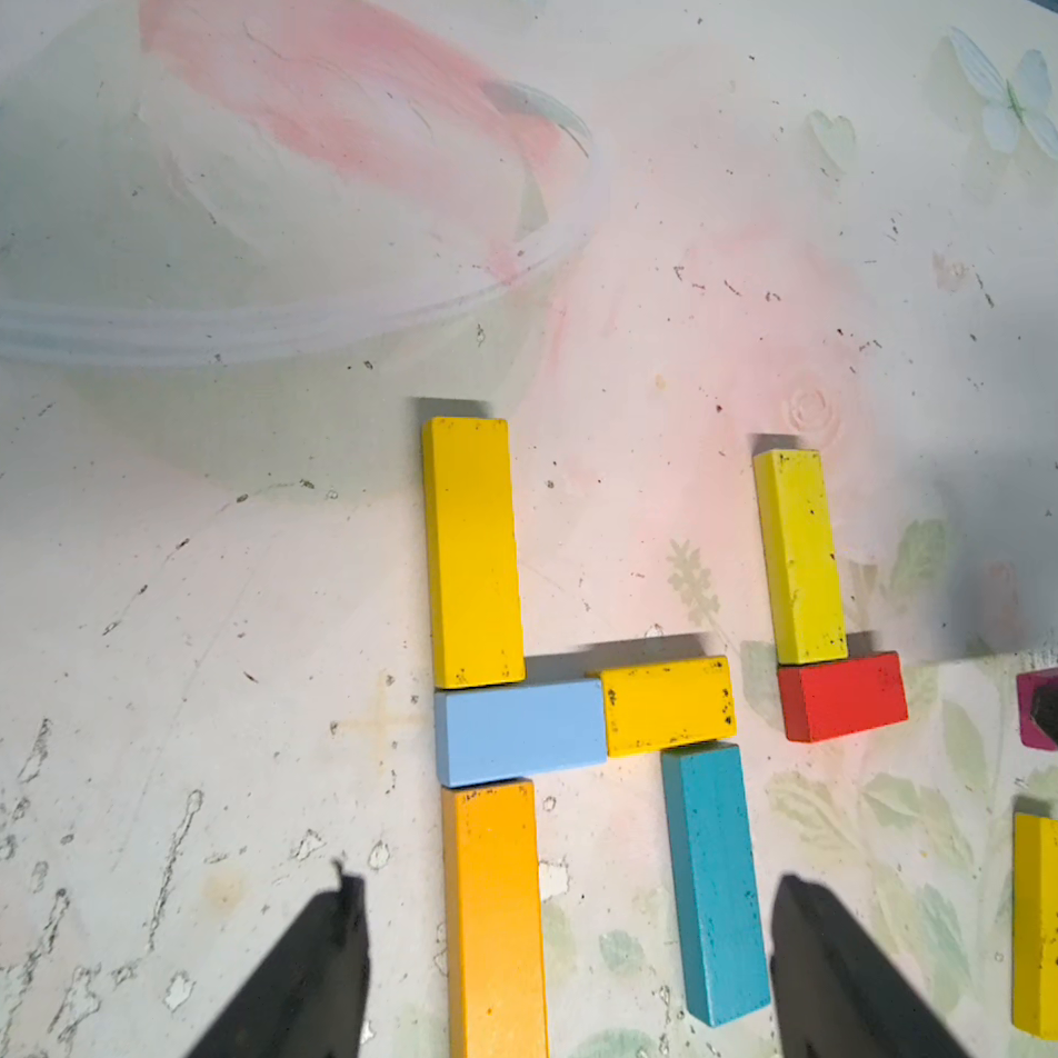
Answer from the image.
Query: width check, the short yellow wooden block at <477, 632> vs 3 in: is it wider
Result: no
Query: Which one is more distant from the lens: the short yellow wooden block at <477, 632> or the red block at <840, 697>?
Result: the red block
